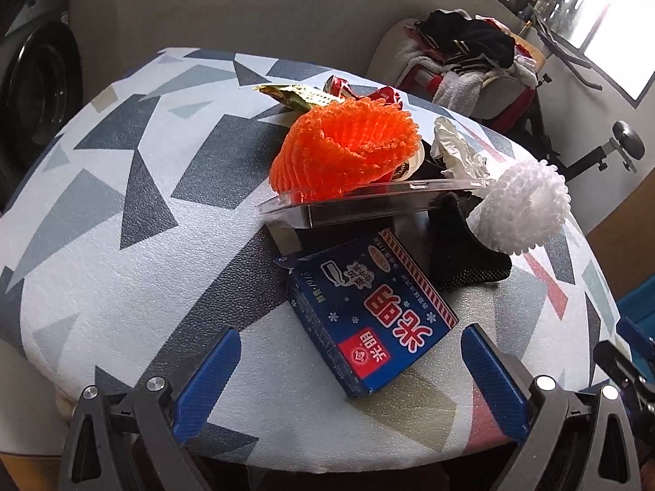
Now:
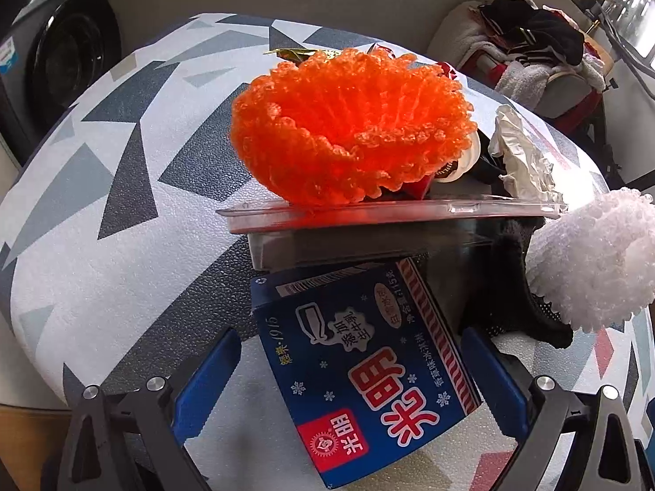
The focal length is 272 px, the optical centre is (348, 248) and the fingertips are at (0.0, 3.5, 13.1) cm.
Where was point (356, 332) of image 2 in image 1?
[362, 276]
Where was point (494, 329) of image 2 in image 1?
[456, 280]
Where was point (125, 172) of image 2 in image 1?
[135, 192]
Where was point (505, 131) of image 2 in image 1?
[443, 137]
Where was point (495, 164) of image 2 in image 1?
[436, 163]
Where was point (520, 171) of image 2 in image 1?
[457, 166]
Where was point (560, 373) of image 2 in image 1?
[521, 315]
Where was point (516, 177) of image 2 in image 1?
[455, 171]
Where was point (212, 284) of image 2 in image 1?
[239, 271]
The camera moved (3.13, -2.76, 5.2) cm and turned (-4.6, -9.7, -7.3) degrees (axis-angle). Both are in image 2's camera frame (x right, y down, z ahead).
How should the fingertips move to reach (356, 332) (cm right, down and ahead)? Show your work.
In image 1: (362, 276)
Lens distortion: small
Corrected for the turn = (362, 276) rotated by (4.6, 9.7, 7.3) degrees = (406, 259)
Disparity in y = 259 - 332 = -73 px
Pixels from centre = 259 - 248 = 11 px
Depth = (focal length * move down - pixels from centre * move ahead) / disparity = (272 * (-2.76) - 11 * 5.2) / (-73) = (-750.72 - 57.2) / (-73) = -807.92 / (-73) = 11.1 cm
Right of the camera = (x - centre x) * depth / focal length = (356 - 348) * 11.1 / 272 = 0.3 cm
Down from the camera = (y - centre y) * depth / focal length = (332 - 248) * 11.1 / 272 = 3.4 cm
Offset = (right, down, depth) - fingertips = (0.3, 3.4, 11.1) - (0.0, 3.5, 13.1) = (0.3, -0.1, -2.0) cm
Would the fingertips close on that exact spot? yes
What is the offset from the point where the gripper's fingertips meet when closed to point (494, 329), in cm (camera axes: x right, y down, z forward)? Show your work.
In image 1: (456, 280)
Lens distortion: too large to triangulate
Estimated depth ~ 15.0 cm
Right of the camera ~ 9.3 cm
Down from the camera ~ 5.1 cm
Offset = (right, down, depth) - fingertips = (9.3, 5.1, 15.0) - (0.0, 3.5, 13.1) = (9.3, 1.6, 1.9) cm
Would the fingertips close on that exact spot? no
